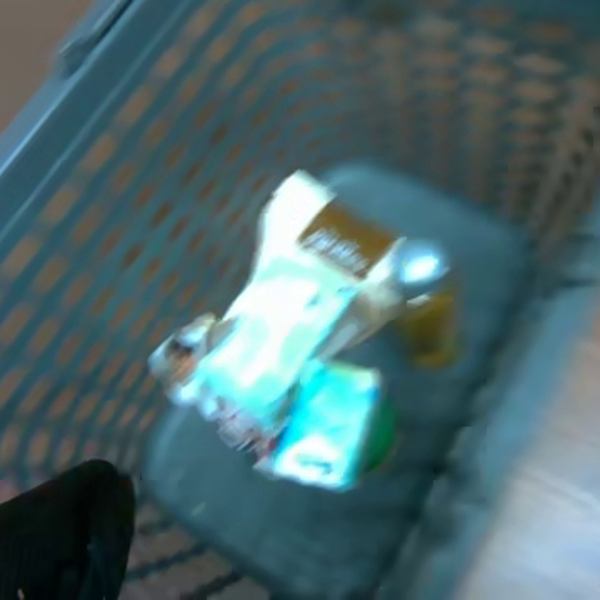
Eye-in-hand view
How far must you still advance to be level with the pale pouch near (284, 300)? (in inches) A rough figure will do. Approx. 12 inches.
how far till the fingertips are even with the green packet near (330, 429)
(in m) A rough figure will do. I'd say 0.19 metres.
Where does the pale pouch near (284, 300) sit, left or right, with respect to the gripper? For the pale pouch near (284, 300), it's left.
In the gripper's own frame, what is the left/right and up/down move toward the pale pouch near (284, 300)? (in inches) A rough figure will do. To center the pale pouch near (284, 300) on the tool axis, the gripper moves 3 inches left and 5 inches down.
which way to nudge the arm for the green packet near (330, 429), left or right Looks like left.
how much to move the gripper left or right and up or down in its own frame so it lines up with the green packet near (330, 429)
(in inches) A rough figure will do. It's 1 inch left and 5 inches down in the gripper's frame.
